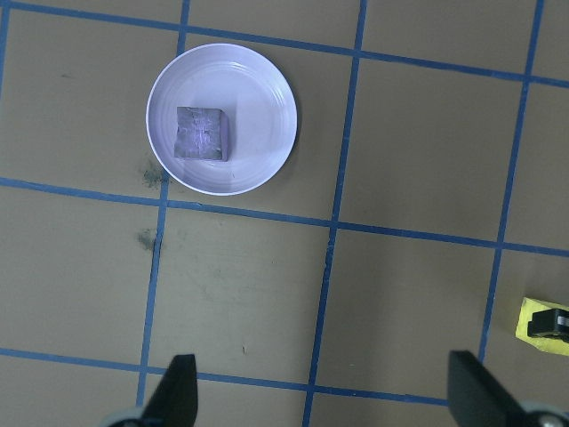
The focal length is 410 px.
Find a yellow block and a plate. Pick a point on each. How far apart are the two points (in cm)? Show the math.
Yellow block: at (530, 306), depth ≈ 56.3 cm
Plate: at (228, 77), depth ≈ 56.2 cm
Gap across the image ≈ 52.0 cm
Depth gap = 56.3 − 56.2 = 0.1 cm
Total distance = √(gap across the image² + depth gap²) = √(52.0² + 0.1²) = 52.0 cm
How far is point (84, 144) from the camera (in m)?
0.564
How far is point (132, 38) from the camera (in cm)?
55.9
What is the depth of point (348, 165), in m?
0.577
